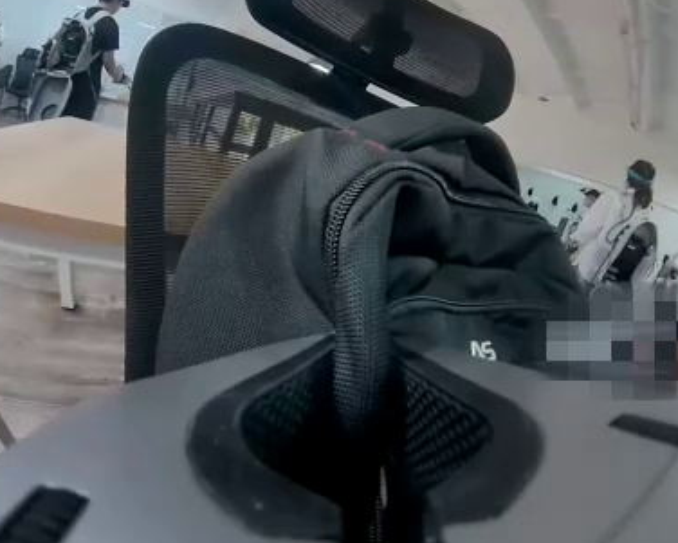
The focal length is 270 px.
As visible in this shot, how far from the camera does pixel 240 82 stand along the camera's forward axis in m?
0.26

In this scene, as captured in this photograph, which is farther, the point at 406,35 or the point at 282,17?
the point at 406,35

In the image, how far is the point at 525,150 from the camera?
5149mm

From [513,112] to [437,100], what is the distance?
7042mm

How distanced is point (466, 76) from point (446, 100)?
49mm

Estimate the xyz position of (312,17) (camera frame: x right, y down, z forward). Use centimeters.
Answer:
(-3.3, -26.4, 20.9)

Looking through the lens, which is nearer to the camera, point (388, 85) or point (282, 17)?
point (282, 17)

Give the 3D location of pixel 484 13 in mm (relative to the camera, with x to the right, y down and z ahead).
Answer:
(2204, -3760, 2591)

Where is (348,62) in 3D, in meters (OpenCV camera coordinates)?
(0.009, -0.240, 0.255)

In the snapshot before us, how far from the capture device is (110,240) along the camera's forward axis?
28.2 centimetres

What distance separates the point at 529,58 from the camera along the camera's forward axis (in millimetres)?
3212

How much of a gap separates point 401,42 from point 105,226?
43.2 centimetres

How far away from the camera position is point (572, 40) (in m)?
2.17

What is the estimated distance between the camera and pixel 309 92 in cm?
29.0

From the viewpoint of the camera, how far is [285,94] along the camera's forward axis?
0.925 ft

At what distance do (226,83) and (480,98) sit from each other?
335 millimetres

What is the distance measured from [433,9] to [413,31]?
0.06 meters

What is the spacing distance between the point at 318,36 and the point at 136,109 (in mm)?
211

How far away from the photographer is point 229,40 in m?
0.23

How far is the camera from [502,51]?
0.26m
